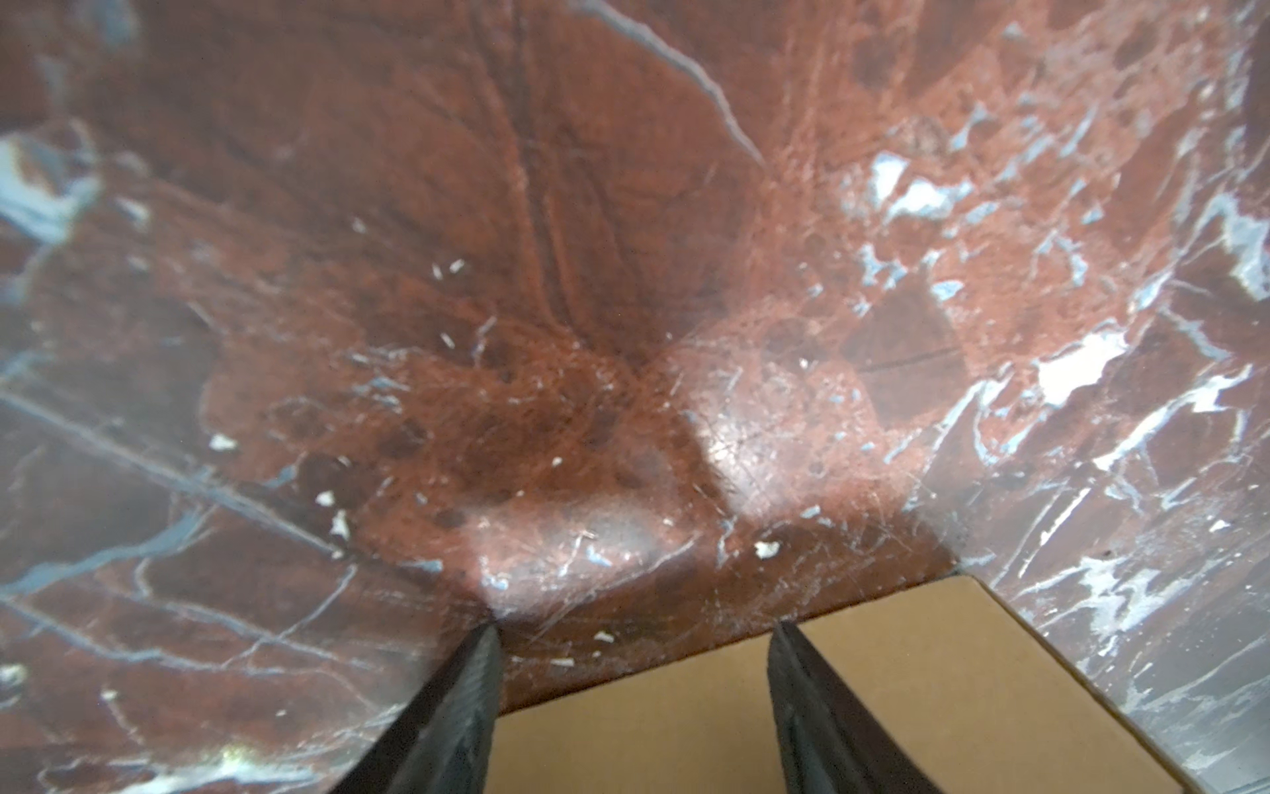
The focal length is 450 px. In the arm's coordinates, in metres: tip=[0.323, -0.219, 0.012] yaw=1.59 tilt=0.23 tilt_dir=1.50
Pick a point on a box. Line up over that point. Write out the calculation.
Box: at (976, 746)
Spot straight below the gripper: (620, 615)
Offset right in the image ≈ 0.068 m
Offset up in the image ≈ -0.014 m
Image right, in the arm's axes = (cos(yaw), sin(yaw)) = (cos(1.59), sin(1.59)) = (-0.019, 1.000)
Image up, in the arm's axes = (-sin(yaw), cos(yaw)) = (-1.000, -0.019)
Move = offset right · image right + offset up · image up = 0.068 · (-0.019, 1.000) + (-0.014) · (-1.000, -0.019) = (0.013, 0.068) m
New position = tip + move = (0.323, -0.219) + (0.013, 0.068) = (0.336, -0.151) m
Length of the move = √(0.013² + 0.068²) = 0.069 m
Lined up already (within 0.02 m)? 0.069 ≥ 0.02, so no
